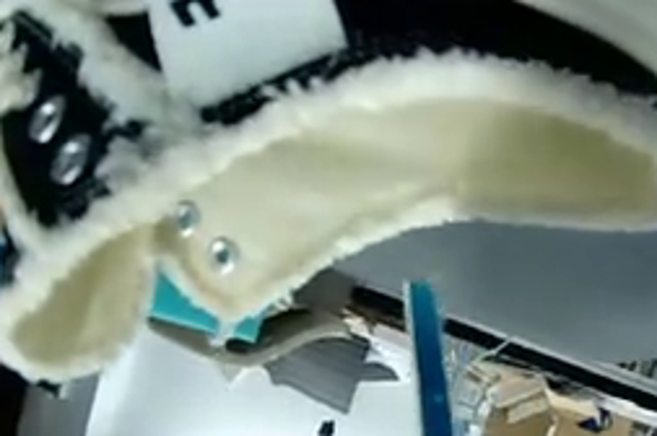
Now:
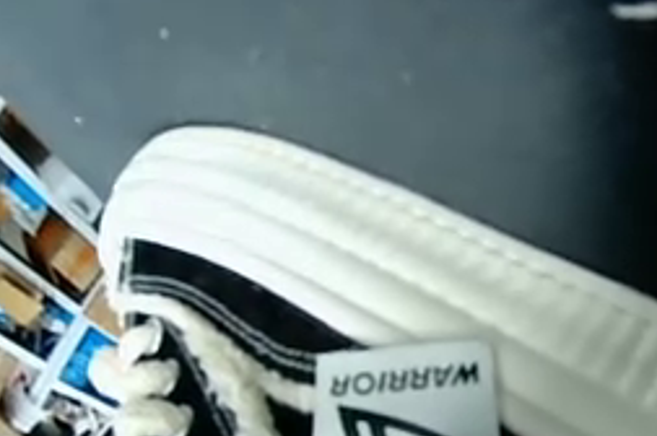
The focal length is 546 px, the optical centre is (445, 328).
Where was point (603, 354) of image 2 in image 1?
out of view
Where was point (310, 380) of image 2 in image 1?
out of view
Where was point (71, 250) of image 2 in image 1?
out of view
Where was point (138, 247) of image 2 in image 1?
out of view
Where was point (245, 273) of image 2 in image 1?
out of view
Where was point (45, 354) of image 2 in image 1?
out of view
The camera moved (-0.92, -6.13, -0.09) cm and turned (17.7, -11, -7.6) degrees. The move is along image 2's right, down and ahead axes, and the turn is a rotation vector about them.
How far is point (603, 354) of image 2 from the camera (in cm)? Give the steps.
Match in image 1: out of view, so can't triangulate
Estimated depth ≈ 9.7 cm
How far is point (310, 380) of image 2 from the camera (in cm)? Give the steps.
Match in image 1: out of view, so can't triangulate
Estimated depth ≈ 11.4 cm
